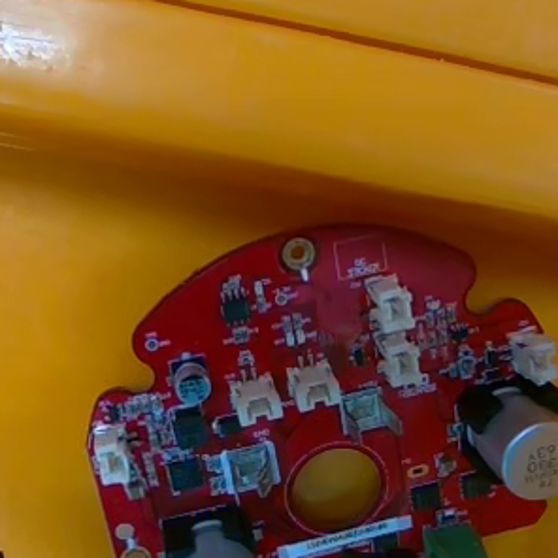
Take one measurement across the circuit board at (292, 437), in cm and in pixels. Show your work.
Actual size ~ 9.3 cm
Edge pixels: (111, 541), (524, 306)
Apparent size = sqrt((524 - 111)**2 + (541 - 306)**2) = 475 px
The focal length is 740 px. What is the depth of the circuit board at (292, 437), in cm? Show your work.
Distance = focal length * actual size / apparent size = 740 * 9.3 / 475 = 14.5 cm
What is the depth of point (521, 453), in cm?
13.1
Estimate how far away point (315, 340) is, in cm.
13.9
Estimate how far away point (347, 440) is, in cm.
14.5
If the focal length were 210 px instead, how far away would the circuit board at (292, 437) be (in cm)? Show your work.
Distance = focal length * actual size / apparent size = 210 * 9.3 / 475 = 4.1 cm
